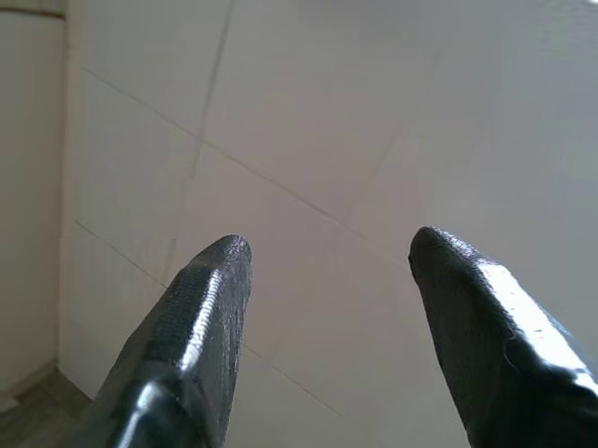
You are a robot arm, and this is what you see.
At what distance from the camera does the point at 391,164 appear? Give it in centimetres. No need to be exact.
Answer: about 34 cm
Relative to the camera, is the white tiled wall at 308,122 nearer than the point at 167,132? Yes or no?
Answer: yes
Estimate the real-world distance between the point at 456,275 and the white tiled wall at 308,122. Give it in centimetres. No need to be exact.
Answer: about 31 cm
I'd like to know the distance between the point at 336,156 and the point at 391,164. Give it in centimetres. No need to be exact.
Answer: about 5 cm
